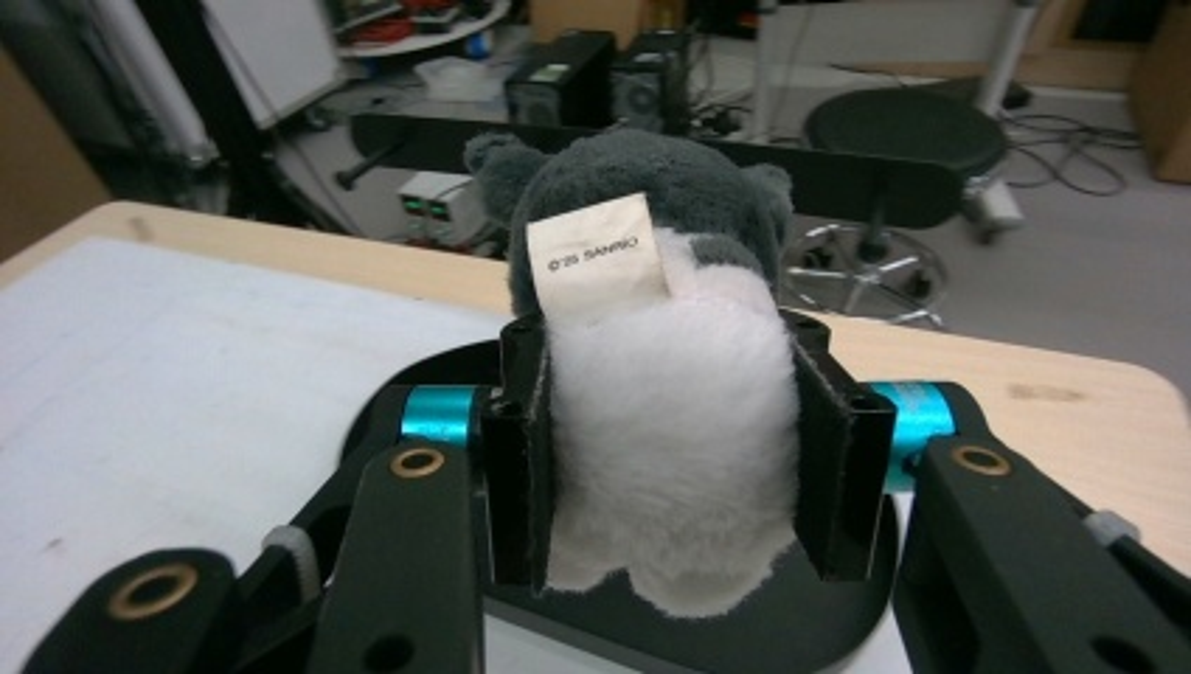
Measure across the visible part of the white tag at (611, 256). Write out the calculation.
True size ≈ 1.9 cm
Edge pixels: (536, 275), (656, 245)
Apparent size = √((656 − 536)² + (275 − 245)²) = 124 px
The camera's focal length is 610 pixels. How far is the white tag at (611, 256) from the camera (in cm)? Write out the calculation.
Distance = focal length × true size ÷ apparent size = 610 × 1.9 ÷ 124 = 9.3 cm
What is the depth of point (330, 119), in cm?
243.3
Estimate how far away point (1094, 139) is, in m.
1.806
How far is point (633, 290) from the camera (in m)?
0.091
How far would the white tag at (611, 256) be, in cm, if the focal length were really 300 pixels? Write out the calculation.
Distance = focal length × true size ÷ apparent size = 300 × 1.9 ÷ 124 = 4.6 cm
